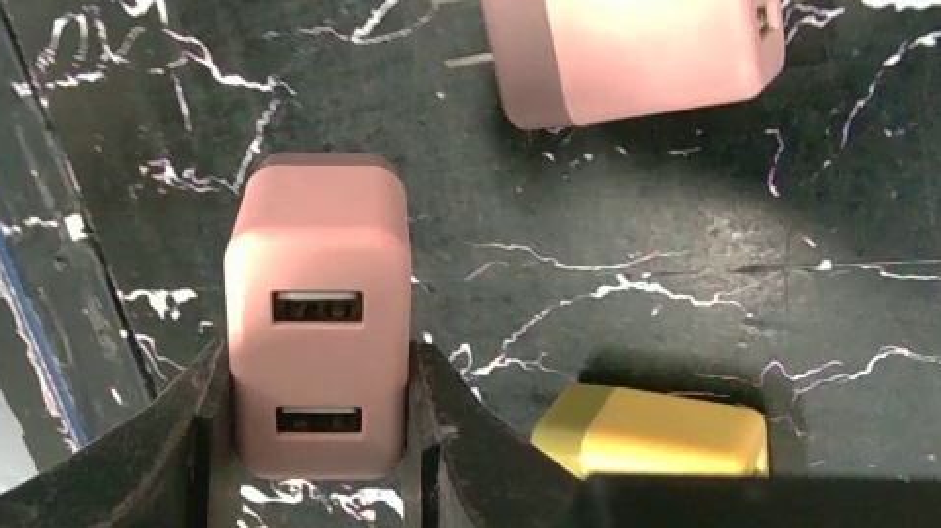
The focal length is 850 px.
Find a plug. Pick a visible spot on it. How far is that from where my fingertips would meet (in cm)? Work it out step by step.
Where the fingertips would meet: pixel (326, 357), depth ≈ 14.9 cm
Plug: pixel (319, 233), depth ≈ 12.0 cm
Forward = object depth - fingertip depth = 12.0 - 14.9 = -2.9 cm
Right of the fingertips ≈ 0.1 cm
Down from the fingertips ≈ -2.1 cm
Distance = √(forward² + right² + down²) = √((-2.9)² + 0.1² + (-2.1)²) = 3.6 cm
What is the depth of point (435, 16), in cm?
19.1
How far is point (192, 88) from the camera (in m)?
0.248
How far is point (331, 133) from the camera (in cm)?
22.3
